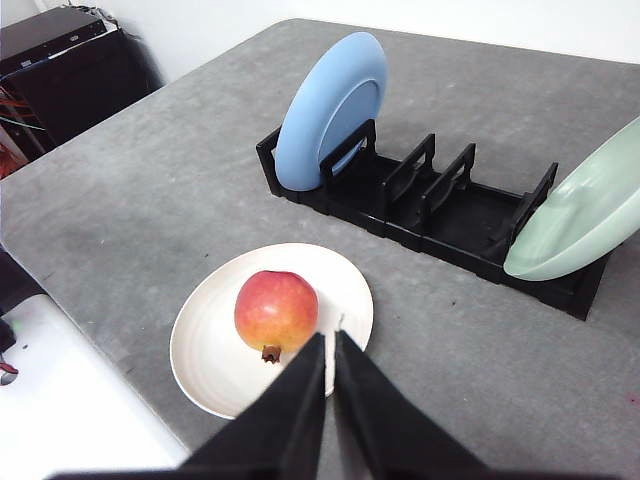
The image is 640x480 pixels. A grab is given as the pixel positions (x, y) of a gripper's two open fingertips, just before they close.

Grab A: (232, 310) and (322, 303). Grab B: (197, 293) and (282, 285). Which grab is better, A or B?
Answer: A

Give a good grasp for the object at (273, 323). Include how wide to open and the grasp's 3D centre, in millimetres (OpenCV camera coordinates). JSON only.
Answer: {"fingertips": [[229, 318], [322, 304]], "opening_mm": 89, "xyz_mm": [-49, 68, 419]}

